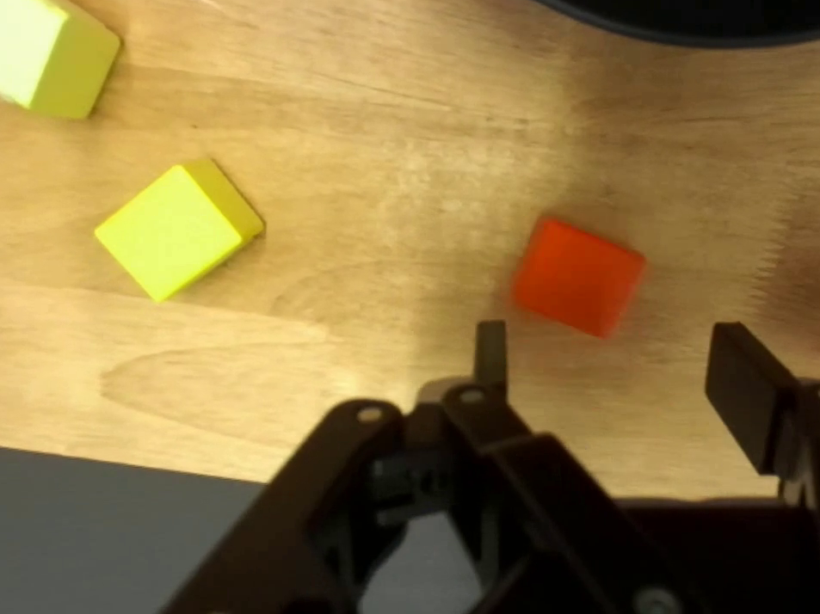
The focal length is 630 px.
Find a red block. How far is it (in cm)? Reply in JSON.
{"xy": [576, 278], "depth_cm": 19.5}
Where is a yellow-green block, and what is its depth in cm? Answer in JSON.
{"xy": [187, 222], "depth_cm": 18.4}
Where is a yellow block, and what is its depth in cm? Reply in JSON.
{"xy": [33, 48], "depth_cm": 16.1}
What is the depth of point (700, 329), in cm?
21.2
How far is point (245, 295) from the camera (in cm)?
21.4
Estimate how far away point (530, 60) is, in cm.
18.4
